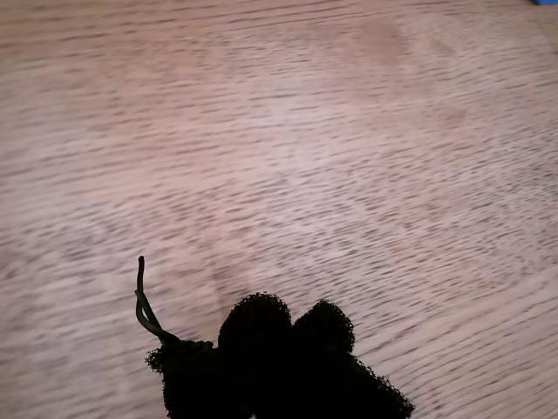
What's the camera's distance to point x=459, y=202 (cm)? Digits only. 15.4
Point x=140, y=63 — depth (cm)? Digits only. 14.2
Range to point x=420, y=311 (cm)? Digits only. 13.7
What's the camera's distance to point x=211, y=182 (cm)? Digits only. 13.4
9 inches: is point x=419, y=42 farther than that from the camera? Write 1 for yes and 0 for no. 0
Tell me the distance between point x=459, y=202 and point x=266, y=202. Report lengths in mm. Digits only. 99
